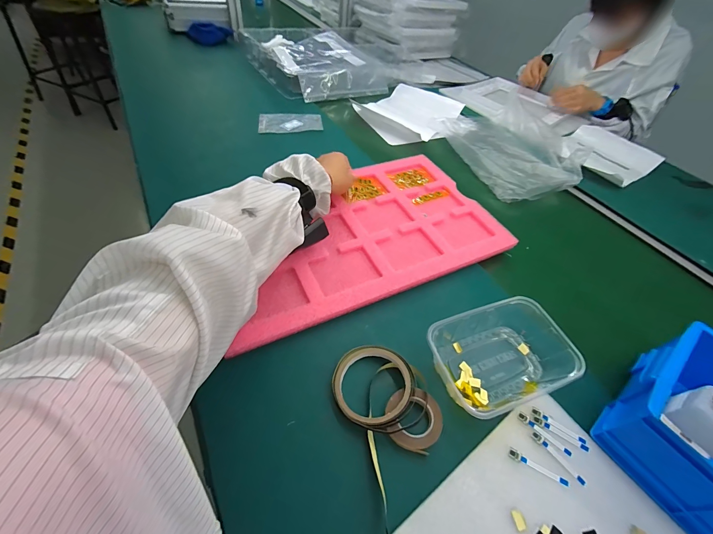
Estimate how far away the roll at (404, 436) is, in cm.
33.6
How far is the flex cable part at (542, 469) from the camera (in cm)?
31.2
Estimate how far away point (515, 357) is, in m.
0.35
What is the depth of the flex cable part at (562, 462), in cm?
32.0
